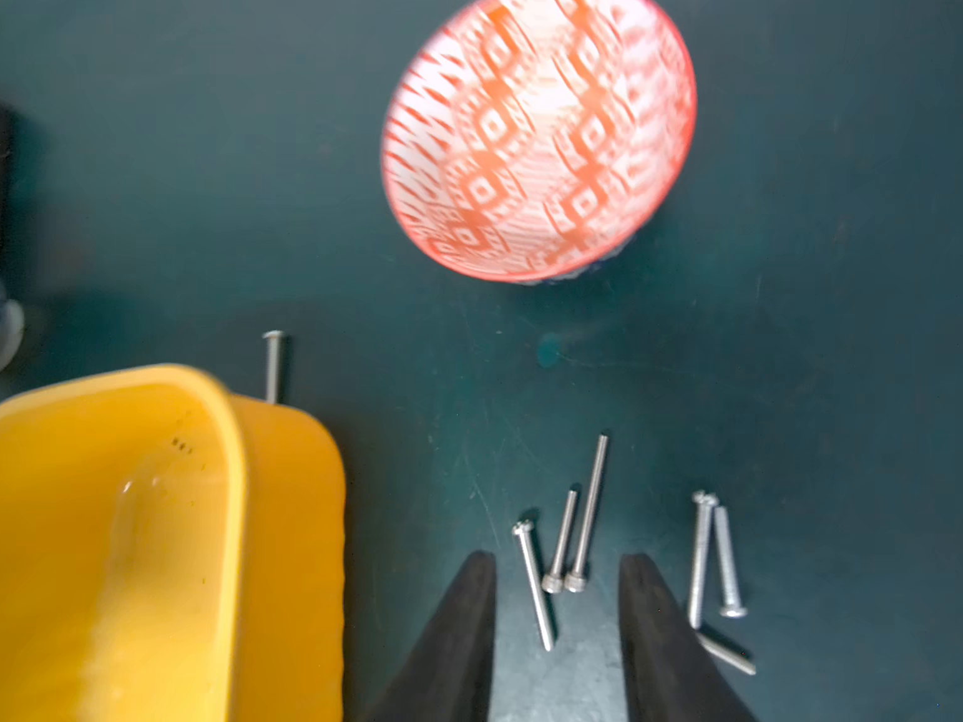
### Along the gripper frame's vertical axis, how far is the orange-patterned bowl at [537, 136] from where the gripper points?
3.1 in up

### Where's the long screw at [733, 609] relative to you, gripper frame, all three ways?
2.6 in to the right, 2.3 in down and 1.2 in forward

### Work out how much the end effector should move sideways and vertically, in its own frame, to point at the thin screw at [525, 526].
0.4 in to the left and 2.0 in down

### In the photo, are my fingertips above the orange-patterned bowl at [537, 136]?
No

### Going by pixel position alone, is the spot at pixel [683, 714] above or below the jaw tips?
Below

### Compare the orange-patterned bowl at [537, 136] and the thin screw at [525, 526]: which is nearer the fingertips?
The thin screw

